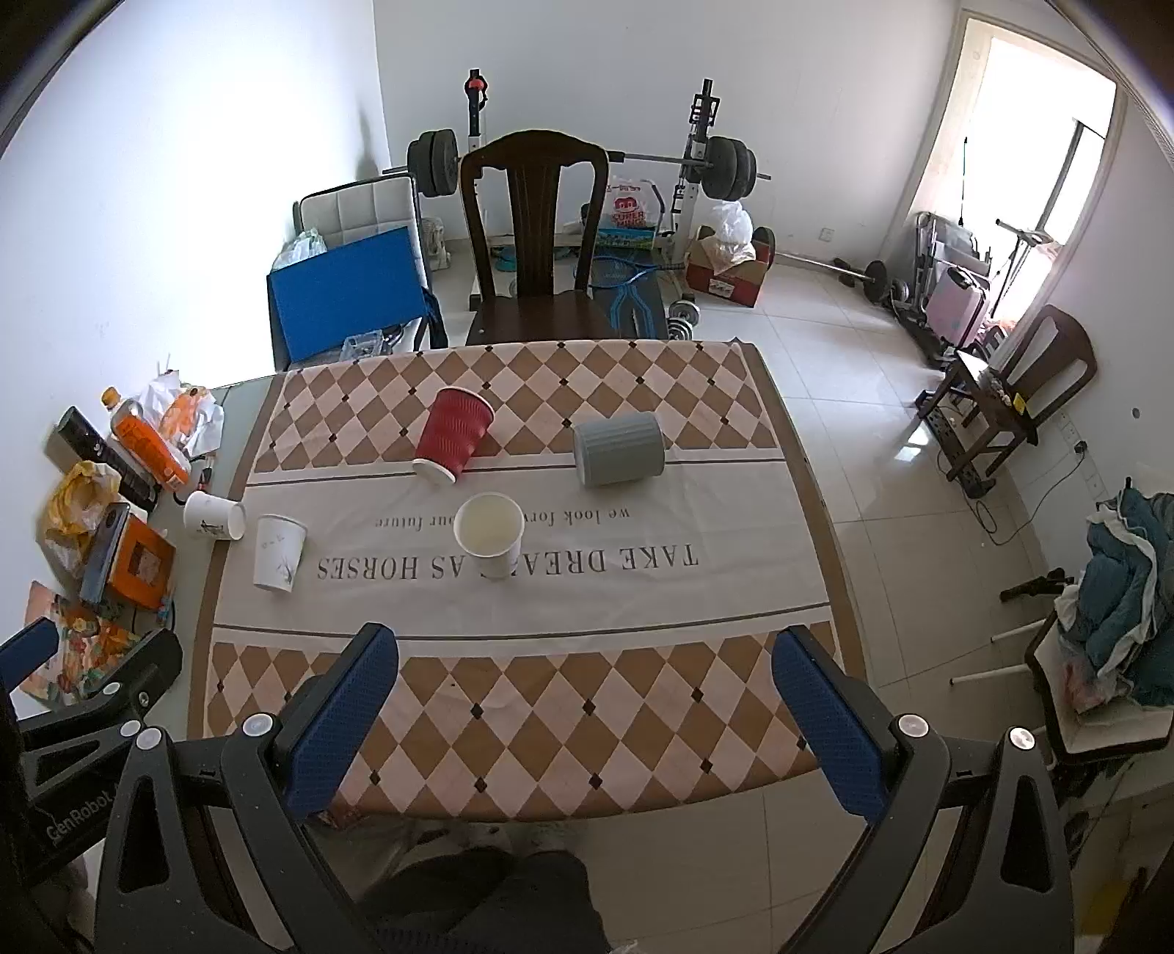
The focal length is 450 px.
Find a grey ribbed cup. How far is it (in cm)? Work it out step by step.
Pixel: (618, 448)
Edge pixels: (574, 456), (664, 442)
Size in pixels = √((664 - 574)² + (456 - 442)²) = 91 px
Physical size ≈ 11.1 cm
Depth = focal length × physical size / size in pixels = 450 × 11.1 / 91 = 54.9 cm
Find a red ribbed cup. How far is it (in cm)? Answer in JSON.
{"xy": [453, 434], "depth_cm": 55.7}
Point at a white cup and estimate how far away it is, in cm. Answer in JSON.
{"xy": [213, 515], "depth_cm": 48.6}
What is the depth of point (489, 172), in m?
1.787
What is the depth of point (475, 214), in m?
1.105
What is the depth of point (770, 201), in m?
2.037
